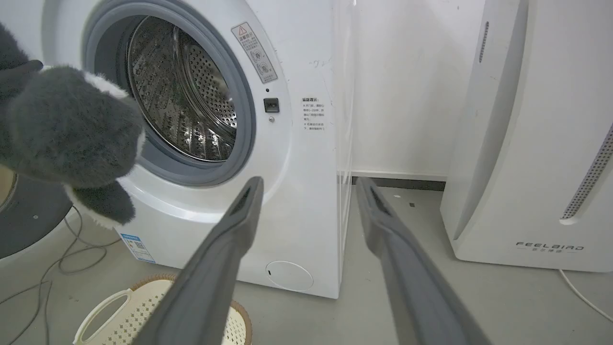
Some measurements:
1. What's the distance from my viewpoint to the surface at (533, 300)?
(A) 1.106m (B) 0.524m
B
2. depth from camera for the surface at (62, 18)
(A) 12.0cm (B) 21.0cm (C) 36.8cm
C
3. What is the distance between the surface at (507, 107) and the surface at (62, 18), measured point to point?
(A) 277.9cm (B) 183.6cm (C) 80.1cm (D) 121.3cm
C
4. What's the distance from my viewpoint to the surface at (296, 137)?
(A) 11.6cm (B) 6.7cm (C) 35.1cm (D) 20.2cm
C
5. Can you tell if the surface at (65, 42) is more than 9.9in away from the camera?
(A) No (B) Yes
B
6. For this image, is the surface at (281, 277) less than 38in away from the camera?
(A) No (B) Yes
B
